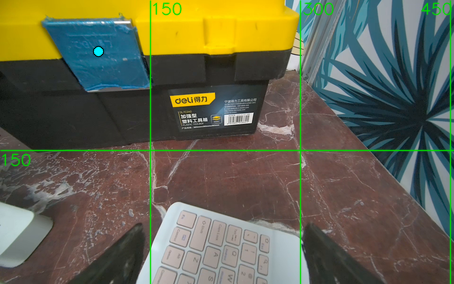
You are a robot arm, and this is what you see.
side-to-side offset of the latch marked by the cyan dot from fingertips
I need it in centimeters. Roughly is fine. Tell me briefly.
From here, 11cm to the left.
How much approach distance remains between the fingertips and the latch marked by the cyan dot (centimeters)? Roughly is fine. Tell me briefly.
Roughly 9cm ahead of the tips.
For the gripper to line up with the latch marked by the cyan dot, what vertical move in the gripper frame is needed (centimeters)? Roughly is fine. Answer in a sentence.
I'd say 9cm up.
